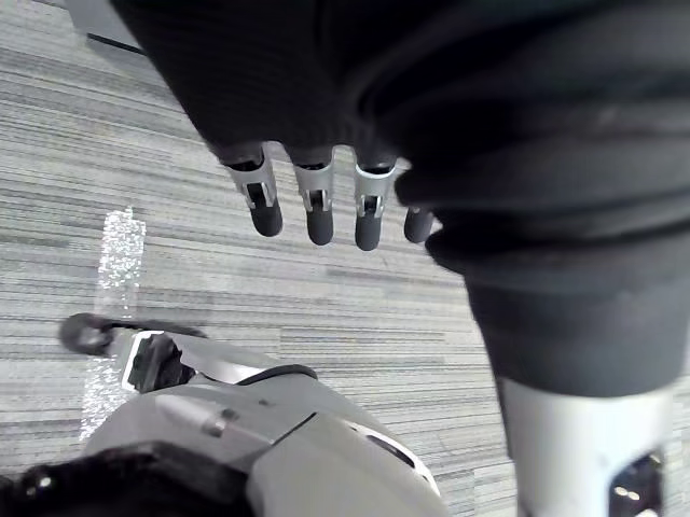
[request] Checking: how far is the surface at <76, 423> from the surface at <196, 248> in cm?
[reply] Around 31.6 cm
[request] The surface at <31, 238> vs the surface at <416, 431>, which is nearer the lens?
[reply] The surface at <31, 238>
[request] Tell me how far into the scene the surface at <196, 248> sits, measured from the camera. In cm, please.
[reply] Around 57.1 cm
[request] Which one's nearer, the surface at <76, 423> or the surface at <561, 86>?
[reply] The surface at <561, 86>
